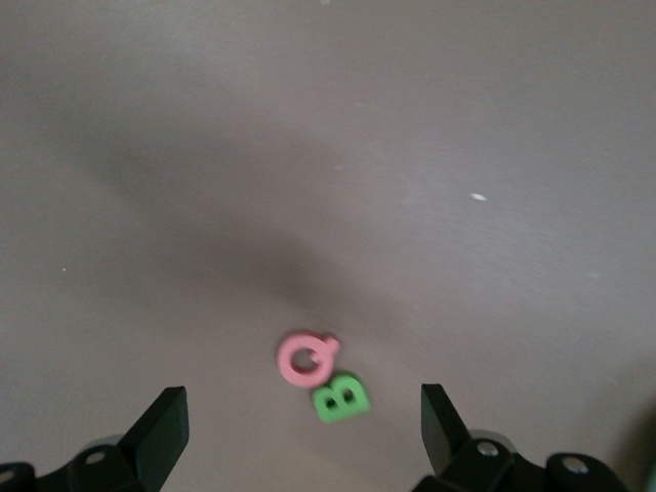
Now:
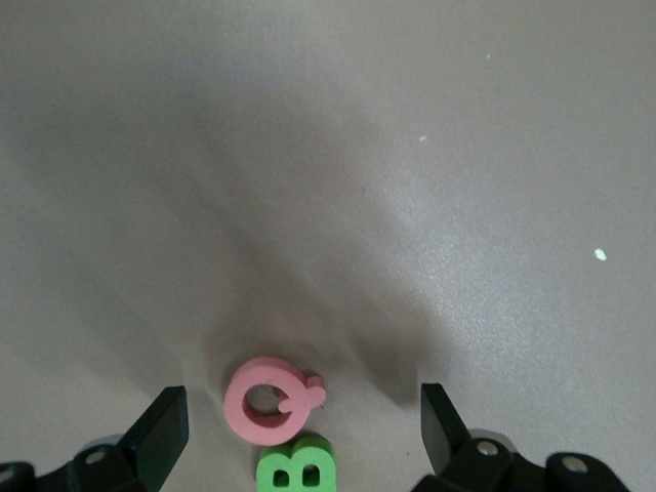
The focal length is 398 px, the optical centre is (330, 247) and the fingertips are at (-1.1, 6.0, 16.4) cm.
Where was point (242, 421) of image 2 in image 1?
[292, 374]
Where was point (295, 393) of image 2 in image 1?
[321, 349]
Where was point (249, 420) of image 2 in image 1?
[296, 373]
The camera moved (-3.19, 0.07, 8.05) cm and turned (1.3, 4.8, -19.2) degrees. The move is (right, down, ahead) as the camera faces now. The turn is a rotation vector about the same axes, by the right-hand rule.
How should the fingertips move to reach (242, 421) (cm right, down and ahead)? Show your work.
In image 1: (292, 374)
Lens distortion: small
Corrected for the turn = (292, 374) rotated by (-1.3, -4.8, 19.2) degrees = (216, 360)
Shift in y = 360 - 421 = -61 px
Pixels from centre = 360 - 247 = 113 px
Depth = (focal length · move down - pixels from centre · move ahead) / shift = (398 · 0.07 - 113 · 8.05) / (-61) = (27.86 - 909.65) / (-61) = -881.79 / (-61) = 14.5 cm
Right of the camera = (x - centre x) · depth / focal length = (242 - 330) · 14.5 / 398 = -3.2 cm
Down from the camera = (y - centre y) · depth / focal length = (421 - 247) · 14.5 / 398 = 6.3 cm
From the fingertips = (right, down, depth) - fingertips = (-3.2, 6.3, 14.5) - (-1.1, 6.0, 16.4) = (-2.1, 0.3, -1.9) cm
Between the fingers? maybe
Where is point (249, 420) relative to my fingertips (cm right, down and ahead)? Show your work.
In image 1: (296, 373)
Lens distortion: small
Corrected for the turn = (296, 373) rotated by (-1.3, -4.8, 19.2) degrees = (220, 361)
Shift in y = 361 - 420 = -59 px
Pixels from centre = 361 - 247 = 114 px
Depth = (focal length · move down - pixels from centre · move ahead) / shift = (398 · 0.07 - 114 · 8.05) / (-59) = (27.86 - 917.7) / (-59) = -889.84 / (-59) = 15.1 cm
Right of the camera = (x - centre x) · depth / focal length = (249 - 330) · 15.1 / 398 = -3.1 cm
Down from the camera = (y - centre y) · depth / focal length = (420 - 247) · 15.1 / 398 = 6.6 cm
From the fingertips = (right, down, depth) - fingertips = (-3.1, 6.6, 15.1) - (-1.1, 6.0, 16.4) = (-2.0, 0.6, -1.3) cm
Between the fingers? maybe
